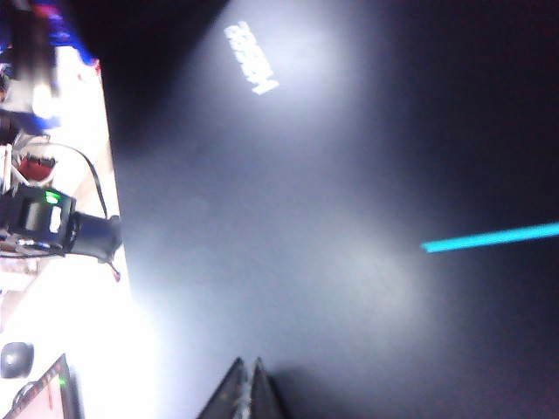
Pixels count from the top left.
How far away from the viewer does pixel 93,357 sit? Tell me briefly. Looking through the camera, pixel 93,357 is about 520 millimeters away.
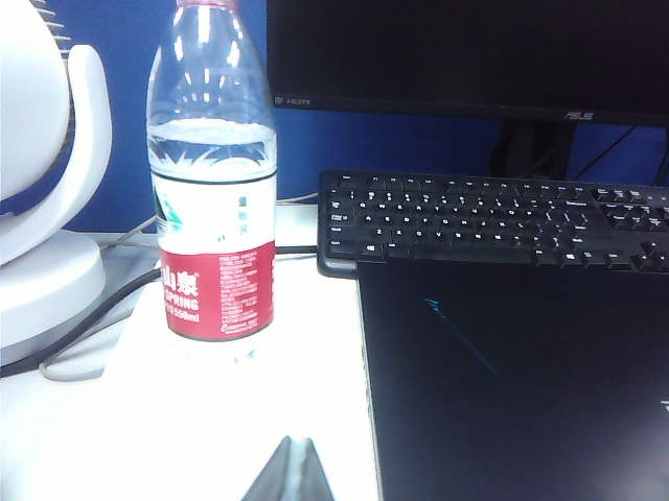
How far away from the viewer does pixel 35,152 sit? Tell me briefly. Looking through the camera, pixel 35,152 is about 352 millimeters away.
